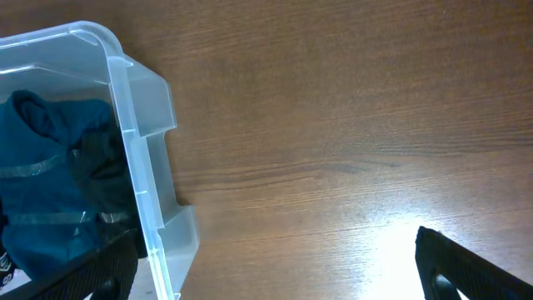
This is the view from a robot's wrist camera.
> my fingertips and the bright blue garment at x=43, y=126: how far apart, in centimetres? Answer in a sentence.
From the end effector fingertips to the bright blue garment at x=43, y=126 it is 29.2 centimetres.
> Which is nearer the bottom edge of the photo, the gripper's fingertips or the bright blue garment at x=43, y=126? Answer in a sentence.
The gripper's fingertips are nearer the bottom of the photo than the bright blue garment at x=43, y=126.
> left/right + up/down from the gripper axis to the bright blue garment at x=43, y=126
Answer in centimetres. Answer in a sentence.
To line the gripper up with the bright blue garment at x=43, y=126 in its own frame, it should move 22.6 centimetres to the left and 2.1 centimetres down.
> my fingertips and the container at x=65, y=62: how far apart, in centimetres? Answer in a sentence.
From the end effector fingertips to the container at x=65, y=62 it is 27.5 centimetres.
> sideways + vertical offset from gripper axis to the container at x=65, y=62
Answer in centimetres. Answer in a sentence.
To line the gripper up with the container at x=65, y=62 in its own frame, it should move 19.1 centimetres to the left and 4.1 centimetres up.
